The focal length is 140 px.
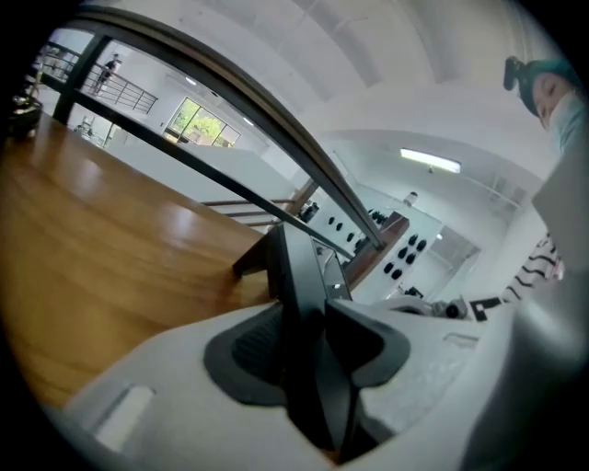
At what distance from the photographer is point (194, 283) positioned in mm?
118

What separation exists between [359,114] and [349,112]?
1.144ft

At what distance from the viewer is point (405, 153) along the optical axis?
2.19 metres

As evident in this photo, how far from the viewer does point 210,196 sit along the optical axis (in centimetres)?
153.4

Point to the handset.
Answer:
[297, 275]

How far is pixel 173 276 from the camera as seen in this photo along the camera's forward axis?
0.343ft

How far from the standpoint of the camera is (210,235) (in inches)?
7.78

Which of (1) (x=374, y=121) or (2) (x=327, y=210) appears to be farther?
(2) (x=327, y=210)

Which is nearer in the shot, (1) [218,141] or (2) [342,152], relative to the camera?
(2) [342,152]

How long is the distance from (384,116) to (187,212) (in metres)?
2.36

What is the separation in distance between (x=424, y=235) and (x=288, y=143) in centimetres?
322.5

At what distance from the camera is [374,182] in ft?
11.27

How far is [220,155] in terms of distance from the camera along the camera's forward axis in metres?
1.42

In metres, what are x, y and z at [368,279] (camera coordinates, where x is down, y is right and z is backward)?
(0.968, 1.454, -2.759)

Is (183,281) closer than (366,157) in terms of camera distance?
Yes

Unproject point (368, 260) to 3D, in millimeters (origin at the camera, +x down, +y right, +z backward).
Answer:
(206, 527, -1018)

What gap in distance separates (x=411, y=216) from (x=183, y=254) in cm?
356.4

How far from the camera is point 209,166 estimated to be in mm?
299
